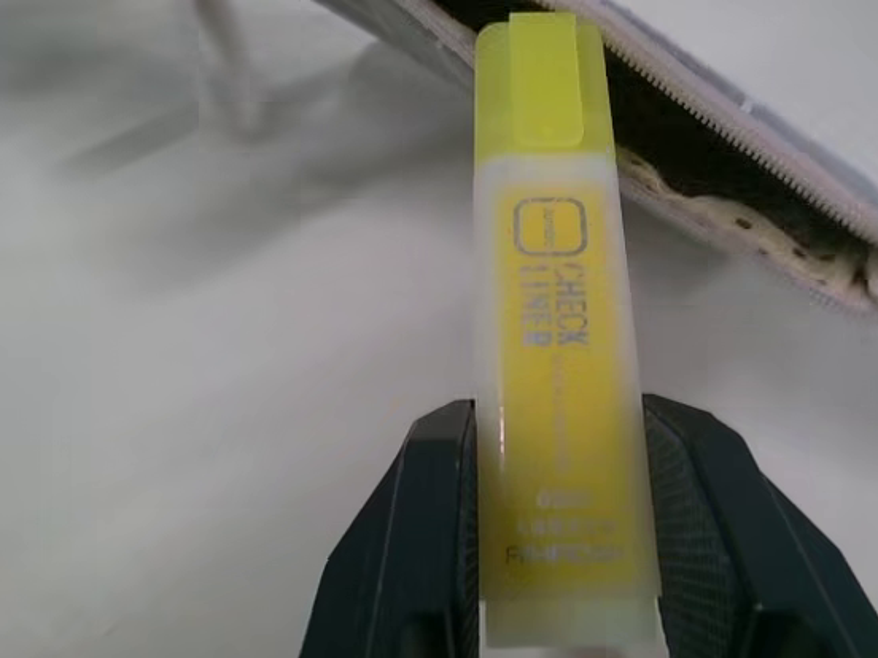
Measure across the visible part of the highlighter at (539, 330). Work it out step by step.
Physical size ≈ 2.3 cm
Edge pixels: (478, 332), (633, 328)
Size in the image = √((633 - 478)² + (332 - 328)²) = 155 px
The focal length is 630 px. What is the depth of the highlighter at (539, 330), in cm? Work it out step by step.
Distance from the camera = focal length · physical size / size in the image = 630 · 2.3 / 155 = 9.3 cm
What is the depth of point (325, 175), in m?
0.207
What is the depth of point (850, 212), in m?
0.124
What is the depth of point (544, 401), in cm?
8.8
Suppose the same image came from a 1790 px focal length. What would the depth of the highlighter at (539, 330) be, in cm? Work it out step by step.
Distance from the camera = focal length · physical size / size in the image = 1790 · 2.3 / 155 = 26.6 cm
